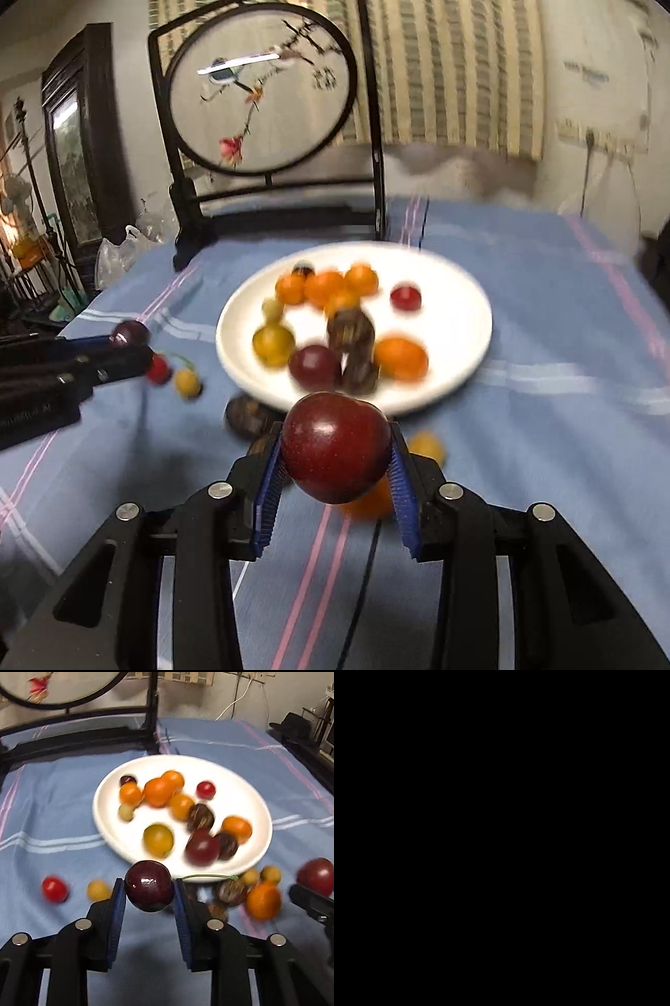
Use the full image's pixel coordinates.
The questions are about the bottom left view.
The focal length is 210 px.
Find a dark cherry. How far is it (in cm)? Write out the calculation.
Position in the image: (149, 885)
Opposite edges: (147, 860), (150, 912)
Apparent span = √((150 - 147)² + (912 - 860)²) = 52 px
True span ≈ 2.9 cm
Depth = focal length · true span / apparent span = 210 · 2.9 / 52 = 11.7 cm
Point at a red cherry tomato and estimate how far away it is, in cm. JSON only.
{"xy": [54, 888], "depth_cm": 19.7}
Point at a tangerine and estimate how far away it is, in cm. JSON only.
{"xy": [263, 901], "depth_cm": 18.7}
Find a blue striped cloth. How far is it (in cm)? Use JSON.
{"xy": [14, 917], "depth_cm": 18.5}
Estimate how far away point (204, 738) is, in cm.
51.7
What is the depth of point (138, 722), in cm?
54.0
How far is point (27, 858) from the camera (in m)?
0.236
